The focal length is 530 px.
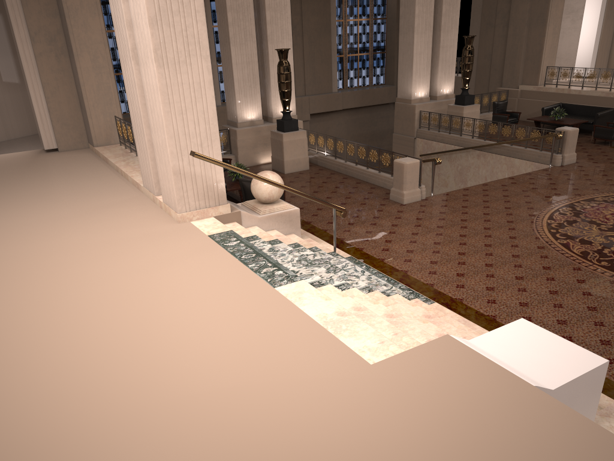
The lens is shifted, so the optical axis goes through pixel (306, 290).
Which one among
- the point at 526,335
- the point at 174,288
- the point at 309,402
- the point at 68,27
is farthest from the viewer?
the point at 68,27

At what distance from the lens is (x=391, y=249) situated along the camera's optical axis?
8405 millimetres

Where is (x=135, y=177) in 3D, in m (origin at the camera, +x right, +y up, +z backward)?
(-2.86, 1.89, -8.83)

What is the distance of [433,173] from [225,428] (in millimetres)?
8512

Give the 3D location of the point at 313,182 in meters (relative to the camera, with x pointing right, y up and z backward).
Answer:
(0.15, 2.52, -12.23)

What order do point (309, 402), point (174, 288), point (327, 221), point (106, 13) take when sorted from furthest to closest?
point (106, 13), point (327, 221), point (174, 288), point (309, 402)

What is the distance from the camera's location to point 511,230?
8.93 m

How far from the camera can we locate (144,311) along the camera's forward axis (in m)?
4.82

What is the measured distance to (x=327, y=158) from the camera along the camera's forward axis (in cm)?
1329

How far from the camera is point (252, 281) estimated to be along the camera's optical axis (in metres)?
5.30

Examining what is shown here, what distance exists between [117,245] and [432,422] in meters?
4.56

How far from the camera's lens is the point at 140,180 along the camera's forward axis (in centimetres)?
864

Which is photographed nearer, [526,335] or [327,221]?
[526,335]

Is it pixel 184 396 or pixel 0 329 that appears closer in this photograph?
pixel 184 396

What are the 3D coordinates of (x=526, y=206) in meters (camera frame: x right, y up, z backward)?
(4.15, 1.59, -9.98)

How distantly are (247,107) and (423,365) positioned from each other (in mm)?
11316

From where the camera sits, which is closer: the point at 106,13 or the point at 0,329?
the point at 0,329

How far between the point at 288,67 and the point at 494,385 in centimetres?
1060

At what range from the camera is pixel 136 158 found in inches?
401

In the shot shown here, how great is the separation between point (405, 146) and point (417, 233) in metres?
8.68

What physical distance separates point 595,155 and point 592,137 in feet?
7.57

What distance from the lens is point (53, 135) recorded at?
11624mm

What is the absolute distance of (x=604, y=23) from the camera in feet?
63.2
